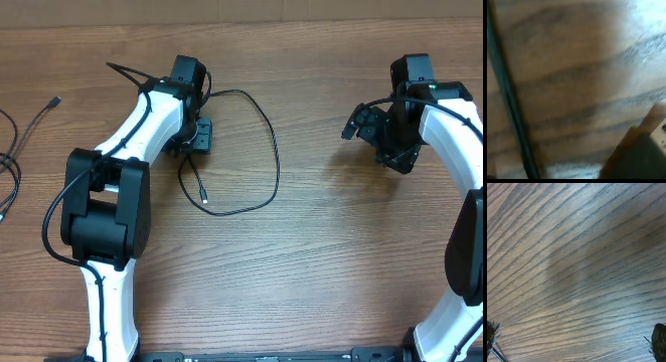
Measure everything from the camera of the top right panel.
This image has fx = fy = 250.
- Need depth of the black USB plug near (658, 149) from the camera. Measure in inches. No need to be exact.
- 3in
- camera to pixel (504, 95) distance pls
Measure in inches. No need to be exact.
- 3in
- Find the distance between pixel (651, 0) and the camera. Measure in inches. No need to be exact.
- 3in
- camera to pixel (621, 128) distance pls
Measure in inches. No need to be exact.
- 3in
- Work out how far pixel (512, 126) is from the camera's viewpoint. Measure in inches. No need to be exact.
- 3in
